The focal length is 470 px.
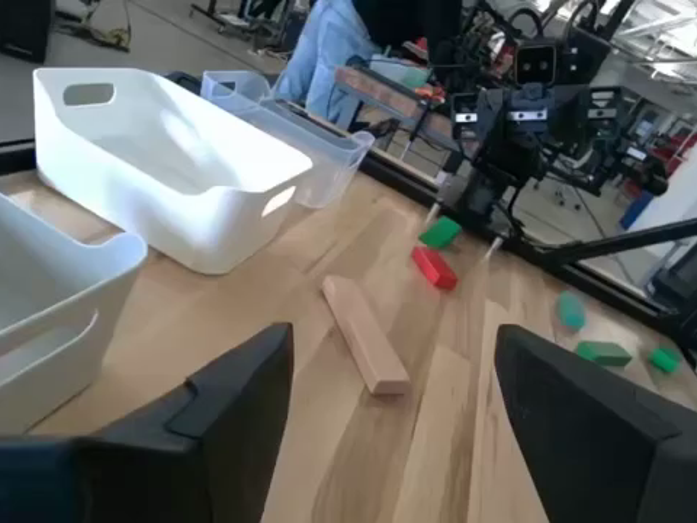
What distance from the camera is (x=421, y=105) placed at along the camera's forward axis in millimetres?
1677

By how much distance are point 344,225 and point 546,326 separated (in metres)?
0.265

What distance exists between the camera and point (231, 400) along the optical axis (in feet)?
0.224

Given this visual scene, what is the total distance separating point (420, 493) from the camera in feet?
0.910

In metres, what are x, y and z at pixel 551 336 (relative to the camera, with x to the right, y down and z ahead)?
(0.232, 0.086, 0.530)

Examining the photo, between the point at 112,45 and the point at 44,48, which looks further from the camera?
the point at 112,45

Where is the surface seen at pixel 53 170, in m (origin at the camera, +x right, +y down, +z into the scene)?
(-0.225, -0.069, 0.362)

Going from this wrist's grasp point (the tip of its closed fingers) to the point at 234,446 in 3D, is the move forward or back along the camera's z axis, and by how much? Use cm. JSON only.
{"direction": "back", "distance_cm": 4.2}

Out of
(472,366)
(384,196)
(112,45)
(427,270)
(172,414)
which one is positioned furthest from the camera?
(112,45)

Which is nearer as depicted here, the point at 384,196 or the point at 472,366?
the point at 472,366

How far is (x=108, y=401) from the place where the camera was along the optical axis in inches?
9.67

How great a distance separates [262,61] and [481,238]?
4703 mm

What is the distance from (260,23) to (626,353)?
5.559 m

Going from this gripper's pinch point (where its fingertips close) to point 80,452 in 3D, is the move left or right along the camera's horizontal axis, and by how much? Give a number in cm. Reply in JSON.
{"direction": "left", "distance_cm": 3.3}

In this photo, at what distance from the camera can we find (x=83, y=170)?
0.352 meters

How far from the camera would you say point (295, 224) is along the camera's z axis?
49.7 cm

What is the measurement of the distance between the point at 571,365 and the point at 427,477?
0.778 ft

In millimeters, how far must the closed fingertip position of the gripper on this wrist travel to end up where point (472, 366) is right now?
326

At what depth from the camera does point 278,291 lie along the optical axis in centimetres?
38.7

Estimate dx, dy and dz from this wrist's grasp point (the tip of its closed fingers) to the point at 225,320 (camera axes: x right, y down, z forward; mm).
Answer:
(-99, 21, 223)

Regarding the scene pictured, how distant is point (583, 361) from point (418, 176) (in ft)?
2.414

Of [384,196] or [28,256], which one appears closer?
[28,256]

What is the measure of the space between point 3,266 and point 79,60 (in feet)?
12.035

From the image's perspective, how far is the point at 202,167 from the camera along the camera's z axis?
47.0 centimetres

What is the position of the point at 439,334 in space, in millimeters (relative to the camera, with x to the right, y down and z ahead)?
(84, 68, 433)

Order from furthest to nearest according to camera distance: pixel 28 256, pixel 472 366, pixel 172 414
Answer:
pixel 472 366 > pixel 28 256 > pixel 172 414

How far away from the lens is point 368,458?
0.930 ft
